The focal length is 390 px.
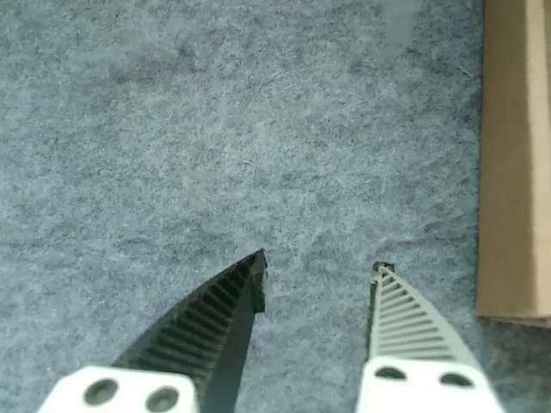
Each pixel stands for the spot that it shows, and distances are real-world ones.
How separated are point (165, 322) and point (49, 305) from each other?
89 millimetres

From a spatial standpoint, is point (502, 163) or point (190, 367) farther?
point (502, 163)

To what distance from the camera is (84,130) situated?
0.17m

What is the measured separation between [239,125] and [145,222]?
0.06 meters

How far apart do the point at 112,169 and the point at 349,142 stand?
102mm

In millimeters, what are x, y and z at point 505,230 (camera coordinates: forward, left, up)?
(125, -74, -8)

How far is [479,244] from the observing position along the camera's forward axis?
0.14 m

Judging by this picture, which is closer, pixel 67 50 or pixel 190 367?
pixel 190 367

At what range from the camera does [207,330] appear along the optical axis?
9.5cm

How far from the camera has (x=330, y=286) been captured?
0.475 ft

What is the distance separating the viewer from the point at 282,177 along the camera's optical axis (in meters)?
0.16

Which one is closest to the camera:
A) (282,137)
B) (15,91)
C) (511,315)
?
(511,315)

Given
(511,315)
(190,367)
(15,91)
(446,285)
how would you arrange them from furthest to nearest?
(15,91) > (446,285) > (511,315) > (190,367)

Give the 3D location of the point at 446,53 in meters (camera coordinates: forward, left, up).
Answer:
(0.165, -0.073, 0.064)

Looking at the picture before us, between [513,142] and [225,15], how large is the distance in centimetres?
13.5

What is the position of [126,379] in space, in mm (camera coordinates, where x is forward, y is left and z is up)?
(75, 28, -33)

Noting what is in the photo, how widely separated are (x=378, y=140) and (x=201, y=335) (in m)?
0.10

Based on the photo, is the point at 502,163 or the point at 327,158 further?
the point at 327,158

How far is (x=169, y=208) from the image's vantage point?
16.1 cm

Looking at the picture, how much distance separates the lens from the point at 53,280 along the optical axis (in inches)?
6.22

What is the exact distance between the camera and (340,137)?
0.16 metres

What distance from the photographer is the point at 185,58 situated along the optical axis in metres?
0.18

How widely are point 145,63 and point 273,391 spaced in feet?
0.49
